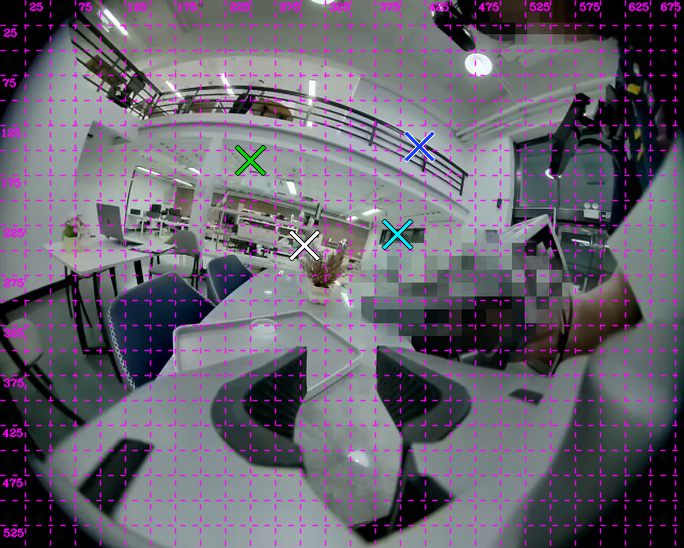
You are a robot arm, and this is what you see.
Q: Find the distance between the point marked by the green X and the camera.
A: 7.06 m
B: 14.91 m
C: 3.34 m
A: C
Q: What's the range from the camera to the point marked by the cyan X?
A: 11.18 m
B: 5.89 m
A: B
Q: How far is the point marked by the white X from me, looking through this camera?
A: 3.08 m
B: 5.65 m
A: A
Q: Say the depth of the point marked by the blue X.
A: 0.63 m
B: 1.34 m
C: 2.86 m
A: C
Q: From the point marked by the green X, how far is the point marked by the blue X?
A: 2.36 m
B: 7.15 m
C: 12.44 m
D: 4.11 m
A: D
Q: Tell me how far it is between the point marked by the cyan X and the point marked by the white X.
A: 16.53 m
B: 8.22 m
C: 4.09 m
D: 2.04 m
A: C
